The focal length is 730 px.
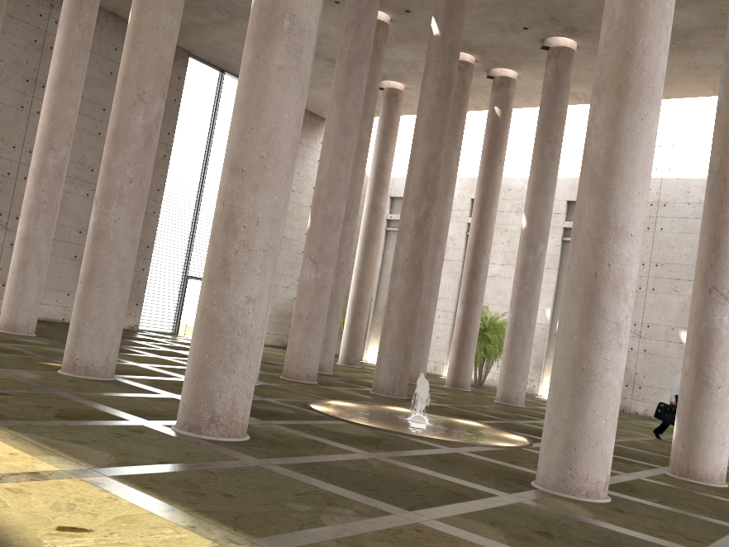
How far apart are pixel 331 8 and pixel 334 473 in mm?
17302

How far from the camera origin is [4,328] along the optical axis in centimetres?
1705

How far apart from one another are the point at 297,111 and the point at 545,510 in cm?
508

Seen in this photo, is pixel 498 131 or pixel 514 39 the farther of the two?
pixel 498 131

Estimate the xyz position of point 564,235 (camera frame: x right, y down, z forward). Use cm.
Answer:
(750, -144, 2746)

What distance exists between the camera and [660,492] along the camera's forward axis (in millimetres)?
9344

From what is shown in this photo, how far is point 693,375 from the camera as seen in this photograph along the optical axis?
1100cm

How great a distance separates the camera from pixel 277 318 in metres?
32.0

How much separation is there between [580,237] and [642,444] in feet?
27.7

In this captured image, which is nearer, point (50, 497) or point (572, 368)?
point (50, 497)

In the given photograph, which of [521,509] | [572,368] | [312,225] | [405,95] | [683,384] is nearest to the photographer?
[521,509]

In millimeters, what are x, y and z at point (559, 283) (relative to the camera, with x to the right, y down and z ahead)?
(7269, 386, 27279)

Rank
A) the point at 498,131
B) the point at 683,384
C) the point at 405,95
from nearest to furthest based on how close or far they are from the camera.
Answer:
the point at 683,384, the point at 498,131, the point at 405,95

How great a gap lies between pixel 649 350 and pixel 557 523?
1975cm

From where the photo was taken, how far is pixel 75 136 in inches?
951

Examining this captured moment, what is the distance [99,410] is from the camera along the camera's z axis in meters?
8.67

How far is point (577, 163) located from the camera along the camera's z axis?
89.8ft

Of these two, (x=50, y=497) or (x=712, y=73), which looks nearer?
(x=50, y=497)

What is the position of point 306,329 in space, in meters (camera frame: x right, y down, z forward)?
(-1.33, 1.28, 16.77)

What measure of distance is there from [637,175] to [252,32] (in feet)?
15.3

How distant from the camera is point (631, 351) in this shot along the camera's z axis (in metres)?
25.1

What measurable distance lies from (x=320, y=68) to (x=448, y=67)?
10.6 metres

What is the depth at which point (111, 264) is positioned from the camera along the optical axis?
11.5 m
